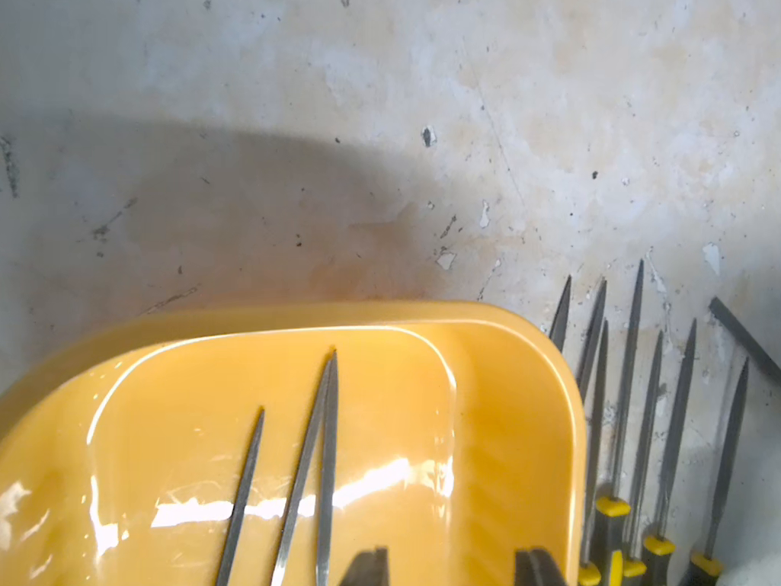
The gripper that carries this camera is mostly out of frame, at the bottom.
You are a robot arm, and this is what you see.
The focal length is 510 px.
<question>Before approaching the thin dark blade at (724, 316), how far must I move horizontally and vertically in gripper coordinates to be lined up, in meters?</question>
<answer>Right: 0.148 meters, down: 0.058 meters.</answer>
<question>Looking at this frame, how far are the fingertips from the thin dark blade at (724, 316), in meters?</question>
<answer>About 0.248 meters.</answer>
